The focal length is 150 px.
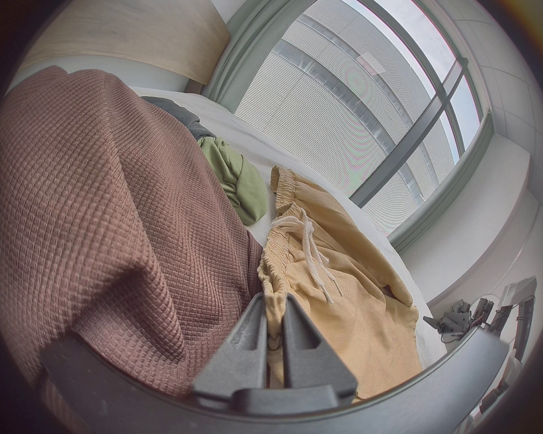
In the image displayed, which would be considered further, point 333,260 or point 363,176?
point 363,176

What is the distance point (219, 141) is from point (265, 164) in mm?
203

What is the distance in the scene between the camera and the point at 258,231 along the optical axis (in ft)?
0.56

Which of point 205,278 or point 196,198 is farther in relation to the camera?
point 196,198

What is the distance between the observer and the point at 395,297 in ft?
0.73

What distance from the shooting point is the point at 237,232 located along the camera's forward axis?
0.446 feet

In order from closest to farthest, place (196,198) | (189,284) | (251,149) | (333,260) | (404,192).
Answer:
(189,284) → (196,198) → (333,260) → (251,149) → (404,192)

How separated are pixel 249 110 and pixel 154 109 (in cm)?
103.7

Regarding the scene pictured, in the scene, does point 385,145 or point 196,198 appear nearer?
point 196,198

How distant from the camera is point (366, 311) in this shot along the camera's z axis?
15.3 centimetres

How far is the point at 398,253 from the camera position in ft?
4.70

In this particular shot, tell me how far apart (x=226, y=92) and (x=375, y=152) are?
1.29 metres

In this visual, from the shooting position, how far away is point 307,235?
0.516 ft

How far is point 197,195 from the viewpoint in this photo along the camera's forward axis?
0.10 metres

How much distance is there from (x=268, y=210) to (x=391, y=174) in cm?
145.2

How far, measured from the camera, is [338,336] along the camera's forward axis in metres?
0.11

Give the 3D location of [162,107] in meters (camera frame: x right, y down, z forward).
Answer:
(-0.129, -0.131, 0.122)

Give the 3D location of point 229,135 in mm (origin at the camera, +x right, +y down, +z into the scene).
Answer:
(-112, -224, 355)

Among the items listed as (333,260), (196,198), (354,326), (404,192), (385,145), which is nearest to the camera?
(196,198)

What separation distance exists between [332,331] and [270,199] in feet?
0.65

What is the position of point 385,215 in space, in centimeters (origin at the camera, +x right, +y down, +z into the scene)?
(126.2, -2.7, 135.8)

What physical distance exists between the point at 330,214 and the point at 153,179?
0.704ft

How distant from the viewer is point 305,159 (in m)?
1.13
